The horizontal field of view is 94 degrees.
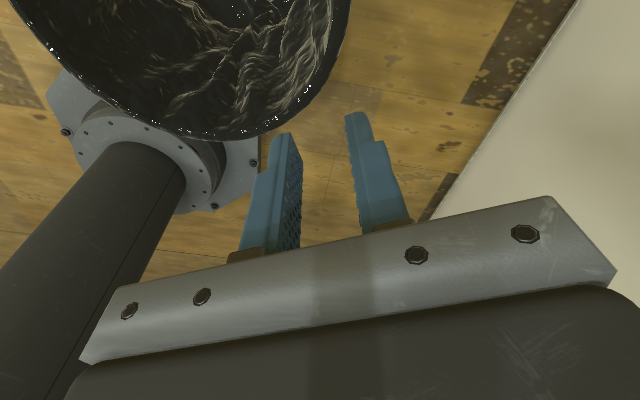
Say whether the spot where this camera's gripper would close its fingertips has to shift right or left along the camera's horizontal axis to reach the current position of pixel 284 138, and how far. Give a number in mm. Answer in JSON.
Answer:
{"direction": "left", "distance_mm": 18}

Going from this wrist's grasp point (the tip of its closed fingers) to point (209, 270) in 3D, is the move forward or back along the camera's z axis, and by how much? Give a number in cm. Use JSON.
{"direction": "back", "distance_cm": 7.4}

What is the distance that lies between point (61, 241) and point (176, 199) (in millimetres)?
215

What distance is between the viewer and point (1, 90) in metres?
0.676

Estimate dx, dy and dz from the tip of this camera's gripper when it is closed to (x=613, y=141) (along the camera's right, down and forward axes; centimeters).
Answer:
(40.5, -5.1, 26.3)

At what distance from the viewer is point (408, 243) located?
65 millimetres

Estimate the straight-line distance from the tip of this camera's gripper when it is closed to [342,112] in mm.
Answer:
554

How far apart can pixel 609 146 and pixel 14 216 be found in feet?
5.148

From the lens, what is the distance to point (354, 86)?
0.632 m

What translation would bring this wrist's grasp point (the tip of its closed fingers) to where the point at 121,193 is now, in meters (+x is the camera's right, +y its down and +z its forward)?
(-0.338, 0.019, 0.358)

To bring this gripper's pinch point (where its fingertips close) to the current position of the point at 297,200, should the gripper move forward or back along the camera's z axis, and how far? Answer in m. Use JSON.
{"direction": "back", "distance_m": 0.021}

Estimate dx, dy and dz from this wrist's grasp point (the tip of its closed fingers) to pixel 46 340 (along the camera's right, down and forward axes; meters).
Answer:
(-0.331, 0.200, 0.210)

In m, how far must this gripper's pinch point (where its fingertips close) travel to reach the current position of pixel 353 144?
0.033

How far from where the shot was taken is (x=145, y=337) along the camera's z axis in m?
0.068

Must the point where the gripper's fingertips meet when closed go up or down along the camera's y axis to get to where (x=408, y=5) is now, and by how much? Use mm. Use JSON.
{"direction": "up", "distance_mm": 308}

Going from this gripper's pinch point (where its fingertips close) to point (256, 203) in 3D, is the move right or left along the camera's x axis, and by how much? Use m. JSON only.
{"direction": "left", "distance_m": 0.025}

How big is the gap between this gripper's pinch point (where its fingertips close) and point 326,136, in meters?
0.588

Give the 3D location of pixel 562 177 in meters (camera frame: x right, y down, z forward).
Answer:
(0.393, -0.036, 0.487)

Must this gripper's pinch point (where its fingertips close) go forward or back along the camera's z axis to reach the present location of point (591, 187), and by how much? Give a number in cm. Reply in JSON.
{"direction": "forward", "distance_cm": 28.5}

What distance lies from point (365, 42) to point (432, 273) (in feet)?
1.972
